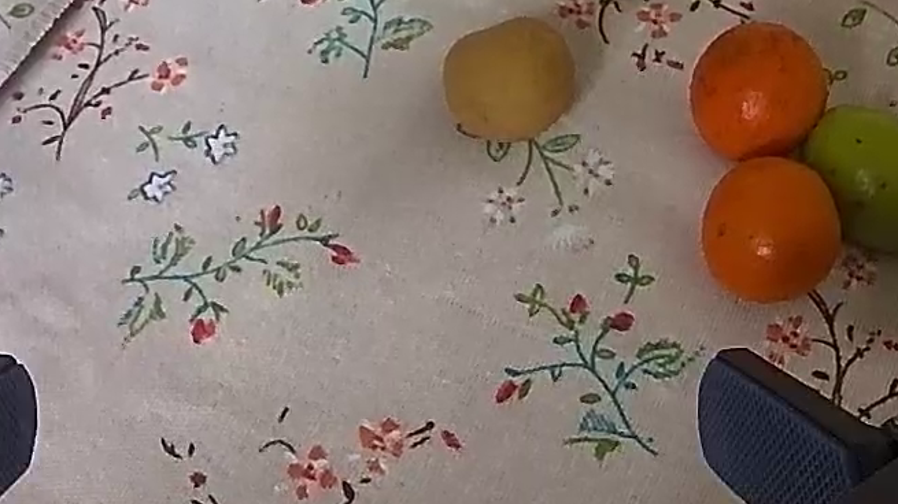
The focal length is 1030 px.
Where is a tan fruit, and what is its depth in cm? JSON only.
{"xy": [507, 76], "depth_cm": 22.4}
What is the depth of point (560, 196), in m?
0.229
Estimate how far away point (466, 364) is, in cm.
21.0
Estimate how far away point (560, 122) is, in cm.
23.9
